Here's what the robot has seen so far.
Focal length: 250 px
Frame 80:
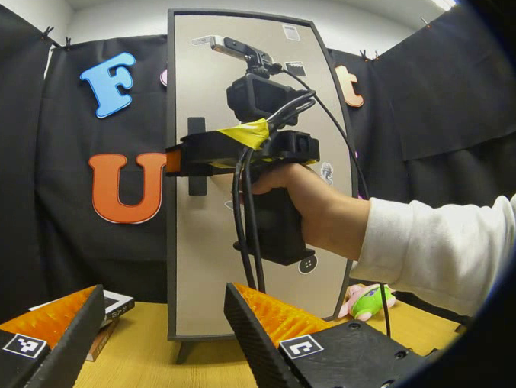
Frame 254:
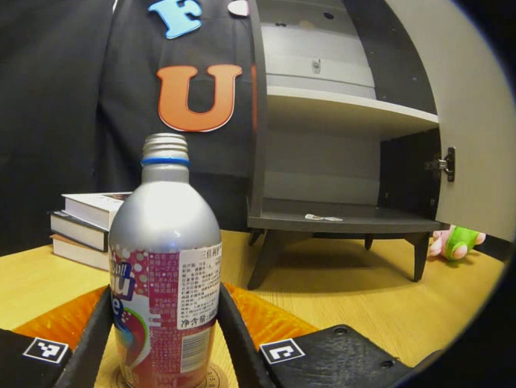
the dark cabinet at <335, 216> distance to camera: 0.385 m
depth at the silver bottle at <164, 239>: 0.093 m
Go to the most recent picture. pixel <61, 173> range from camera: 0.598 m
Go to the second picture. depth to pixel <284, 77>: 0.593 m
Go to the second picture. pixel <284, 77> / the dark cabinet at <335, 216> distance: 0.440 m
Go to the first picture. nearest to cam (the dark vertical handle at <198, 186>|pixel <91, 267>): the dark vertical handle at <198, 186>
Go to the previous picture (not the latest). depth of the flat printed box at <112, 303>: 0.507 m
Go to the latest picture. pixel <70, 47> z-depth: 0.524 m
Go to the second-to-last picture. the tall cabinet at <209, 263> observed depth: 0.417 m
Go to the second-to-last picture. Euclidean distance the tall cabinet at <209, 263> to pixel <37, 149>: 0.861 m
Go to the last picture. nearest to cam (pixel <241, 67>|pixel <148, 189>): pixel <148, 189>
